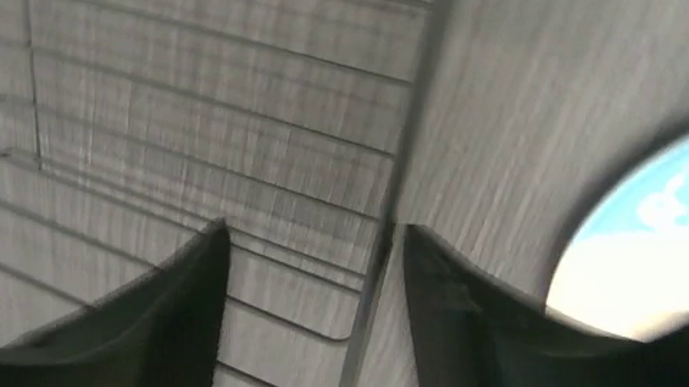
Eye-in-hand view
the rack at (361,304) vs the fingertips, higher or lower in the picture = lower
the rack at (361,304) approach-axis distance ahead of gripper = 4.6 cm
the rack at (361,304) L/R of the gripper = right
